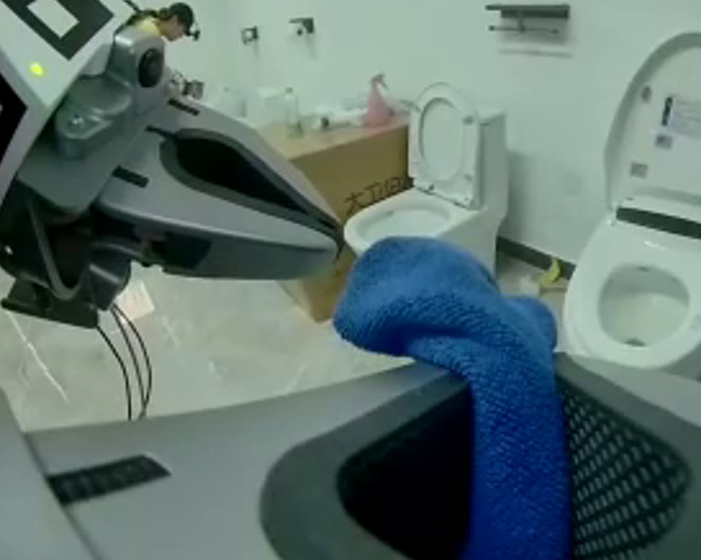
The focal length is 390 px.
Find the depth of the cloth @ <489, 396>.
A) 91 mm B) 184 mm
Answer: A) 91 mm
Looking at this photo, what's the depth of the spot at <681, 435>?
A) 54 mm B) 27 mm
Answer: A) 54 mm
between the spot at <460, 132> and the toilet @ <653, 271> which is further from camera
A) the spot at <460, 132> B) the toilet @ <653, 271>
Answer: A) the spot at <460, 132>
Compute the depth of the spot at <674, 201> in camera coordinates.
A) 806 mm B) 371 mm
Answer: A) 806 mm
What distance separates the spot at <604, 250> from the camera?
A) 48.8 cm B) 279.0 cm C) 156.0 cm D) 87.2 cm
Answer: D) 87.2 cm
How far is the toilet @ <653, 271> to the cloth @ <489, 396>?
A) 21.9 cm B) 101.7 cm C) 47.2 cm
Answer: B) 101.7 cm
